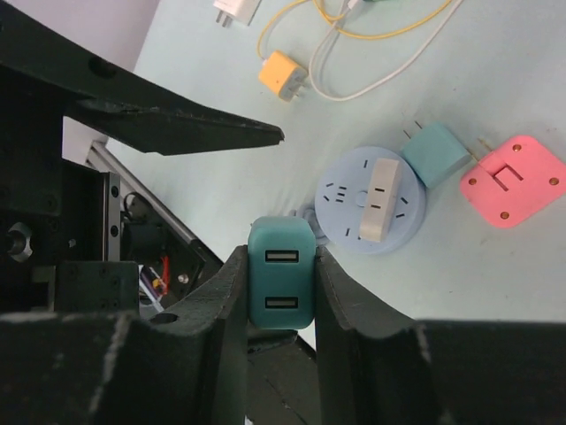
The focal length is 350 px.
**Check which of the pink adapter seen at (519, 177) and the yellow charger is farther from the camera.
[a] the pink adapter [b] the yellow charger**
[b]

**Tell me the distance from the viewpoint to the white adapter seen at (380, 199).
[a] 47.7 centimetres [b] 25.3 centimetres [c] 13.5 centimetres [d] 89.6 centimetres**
[b]

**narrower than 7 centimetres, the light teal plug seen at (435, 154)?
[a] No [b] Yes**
[b]

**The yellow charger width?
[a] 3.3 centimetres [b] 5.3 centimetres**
[b]

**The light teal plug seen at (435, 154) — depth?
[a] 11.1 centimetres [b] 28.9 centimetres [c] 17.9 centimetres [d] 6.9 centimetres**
[b]

